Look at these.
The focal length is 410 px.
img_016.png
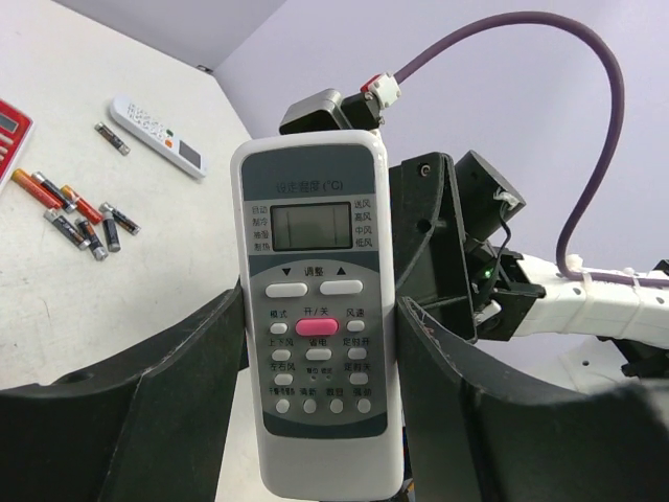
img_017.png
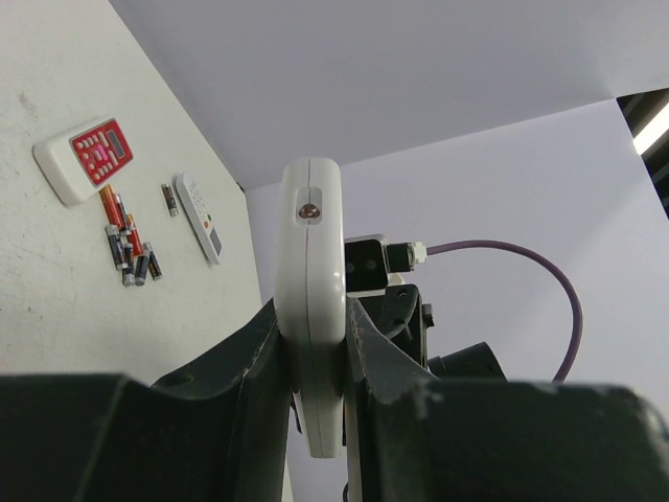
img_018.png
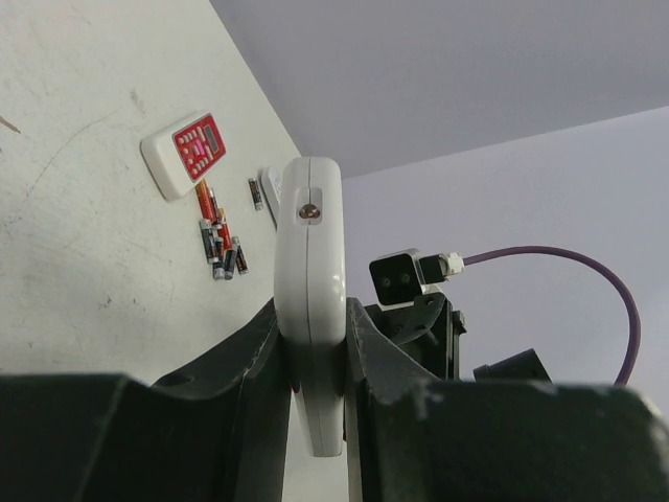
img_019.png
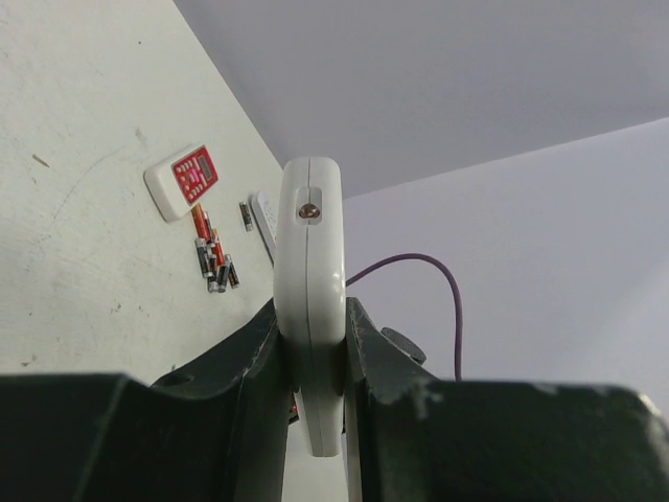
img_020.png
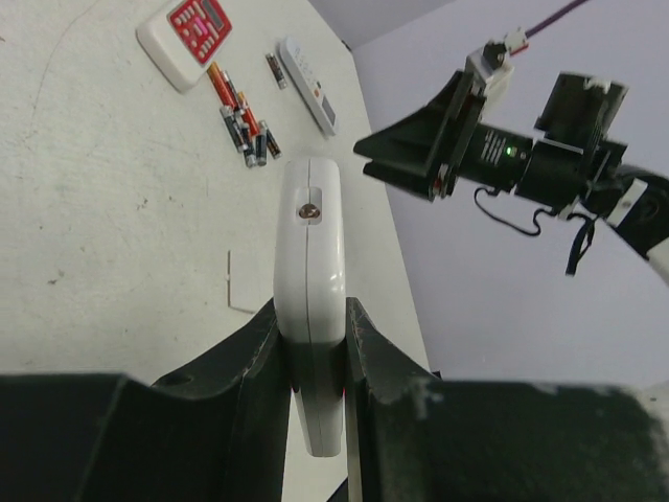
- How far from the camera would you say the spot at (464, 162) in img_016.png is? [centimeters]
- About 28.3 cm.
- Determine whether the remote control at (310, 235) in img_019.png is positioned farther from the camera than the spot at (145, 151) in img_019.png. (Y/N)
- N.
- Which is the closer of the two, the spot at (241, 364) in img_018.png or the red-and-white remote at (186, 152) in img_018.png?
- The spot at (241, 364) in img_018.png.
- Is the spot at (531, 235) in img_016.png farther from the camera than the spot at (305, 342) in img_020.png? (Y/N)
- Y.
